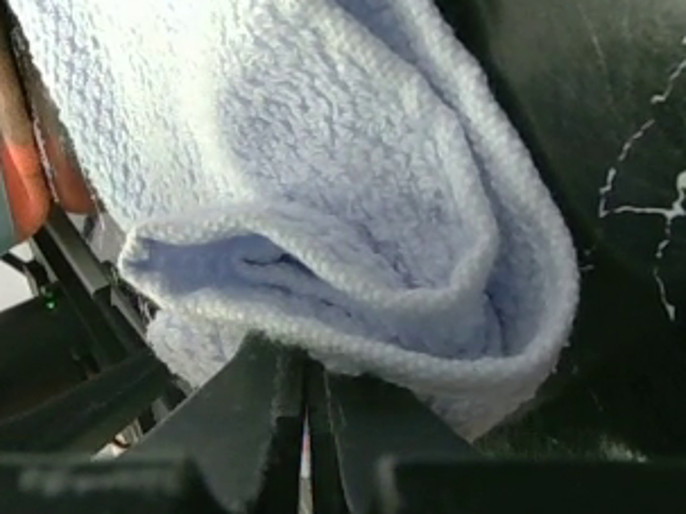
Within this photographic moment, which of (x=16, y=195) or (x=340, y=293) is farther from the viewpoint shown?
(x=16, y=195)

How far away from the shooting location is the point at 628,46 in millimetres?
82

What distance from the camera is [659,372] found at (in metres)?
0.10

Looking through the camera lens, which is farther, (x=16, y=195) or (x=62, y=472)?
(x=16, y=195)

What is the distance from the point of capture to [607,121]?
89 mm

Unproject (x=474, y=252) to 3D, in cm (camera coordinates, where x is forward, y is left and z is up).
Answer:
(10.1, -1.5, 0.1)

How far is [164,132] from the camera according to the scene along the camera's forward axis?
0.519ft

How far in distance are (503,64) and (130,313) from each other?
0.35 meters

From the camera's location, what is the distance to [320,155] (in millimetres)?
113

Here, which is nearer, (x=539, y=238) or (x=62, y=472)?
(x=62, y=472)

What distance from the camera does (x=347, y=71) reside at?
0.348ft

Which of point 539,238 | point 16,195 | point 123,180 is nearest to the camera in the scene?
point 539,238

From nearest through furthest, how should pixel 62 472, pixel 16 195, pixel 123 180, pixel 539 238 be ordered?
pixel 62 472 → pixel 539 238 → pixel 123 180 → pixel 16 195

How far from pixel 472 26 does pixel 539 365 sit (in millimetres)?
39

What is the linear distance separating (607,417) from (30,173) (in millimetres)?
400

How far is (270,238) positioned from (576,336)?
0.04 m

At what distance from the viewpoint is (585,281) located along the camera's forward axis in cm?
10.3

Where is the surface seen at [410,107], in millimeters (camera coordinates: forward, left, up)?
(103, -8, 18)

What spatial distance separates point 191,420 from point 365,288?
0.03 meters

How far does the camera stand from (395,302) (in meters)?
0.10

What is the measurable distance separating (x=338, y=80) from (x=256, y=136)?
0.056ft

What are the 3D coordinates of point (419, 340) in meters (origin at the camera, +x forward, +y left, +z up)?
(0.103, -0.009, -0.009)

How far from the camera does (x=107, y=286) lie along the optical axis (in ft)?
1.47
